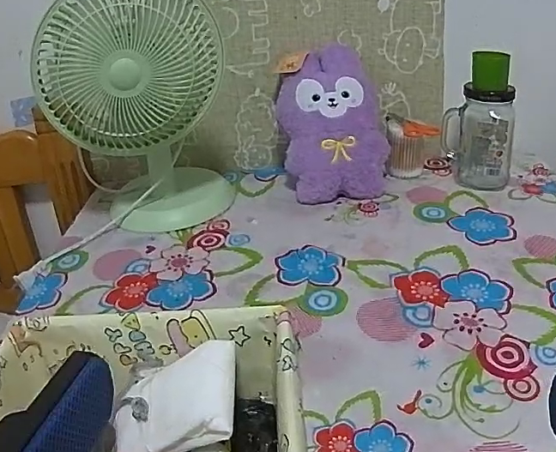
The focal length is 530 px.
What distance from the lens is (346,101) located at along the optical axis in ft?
2.222

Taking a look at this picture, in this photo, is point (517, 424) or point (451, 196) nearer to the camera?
point (517, 424)

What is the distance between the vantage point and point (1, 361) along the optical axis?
0.303 metres

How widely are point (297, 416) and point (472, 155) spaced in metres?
0.528

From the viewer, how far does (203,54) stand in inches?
21.58

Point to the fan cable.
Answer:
[79, 244]

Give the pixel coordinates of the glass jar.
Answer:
[487,139]

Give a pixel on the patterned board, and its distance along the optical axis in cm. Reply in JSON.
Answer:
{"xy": [323, 19], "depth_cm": 71.7}

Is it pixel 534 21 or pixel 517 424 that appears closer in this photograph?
pixel 517 424

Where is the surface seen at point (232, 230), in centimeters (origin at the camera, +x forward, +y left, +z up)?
(64.6, 5.6, -0.5)

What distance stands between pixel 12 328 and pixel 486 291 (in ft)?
1.373

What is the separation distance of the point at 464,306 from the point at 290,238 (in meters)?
0.224

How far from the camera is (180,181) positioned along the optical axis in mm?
732

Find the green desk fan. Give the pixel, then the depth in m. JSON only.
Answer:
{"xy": [129, 87], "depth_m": 0.526}

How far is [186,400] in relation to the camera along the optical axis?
11.19 inches

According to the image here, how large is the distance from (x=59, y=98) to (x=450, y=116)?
0.549 metres

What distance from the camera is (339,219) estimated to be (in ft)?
2.109

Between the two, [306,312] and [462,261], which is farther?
[462,261]

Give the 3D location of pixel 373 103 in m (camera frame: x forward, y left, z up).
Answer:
(0.697, -0.129, 0.167)

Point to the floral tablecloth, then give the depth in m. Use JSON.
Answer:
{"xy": [494, 293], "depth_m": 0.482}

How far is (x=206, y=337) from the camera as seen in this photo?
34.2 centimetres

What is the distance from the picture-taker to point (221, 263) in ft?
1.888
